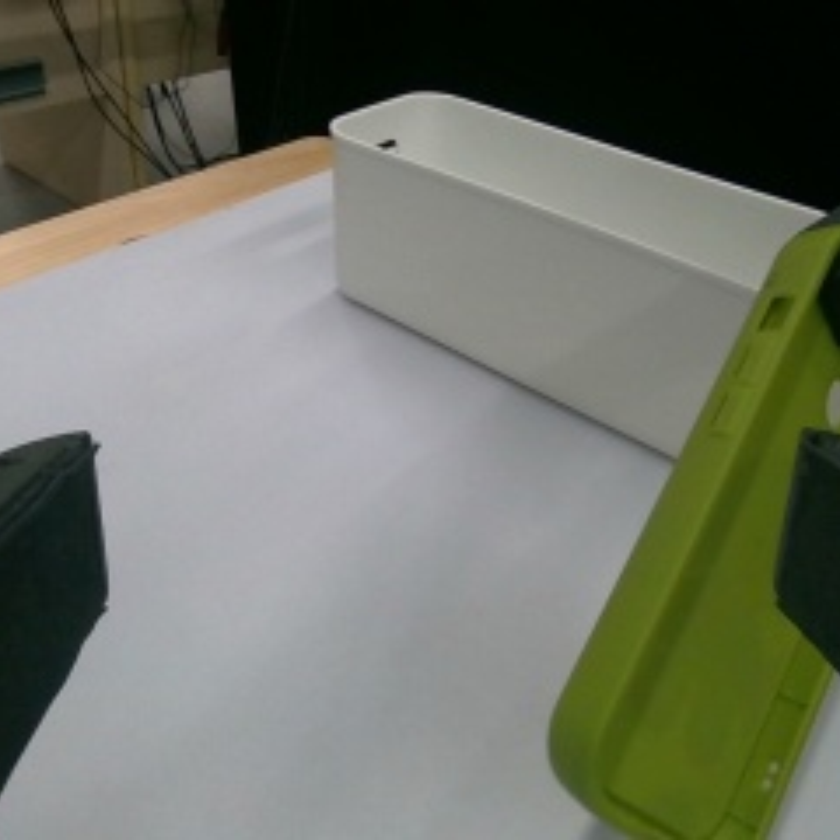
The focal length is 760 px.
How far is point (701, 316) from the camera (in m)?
0.296
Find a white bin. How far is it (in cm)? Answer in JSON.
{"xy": [568, 257], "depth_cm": 32.2}
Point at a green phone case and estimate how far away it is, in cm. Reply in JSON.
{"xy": [687, 708], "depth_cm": 17.6}
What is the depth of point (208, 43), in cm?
163.1
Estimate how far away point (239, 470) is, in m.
0.322
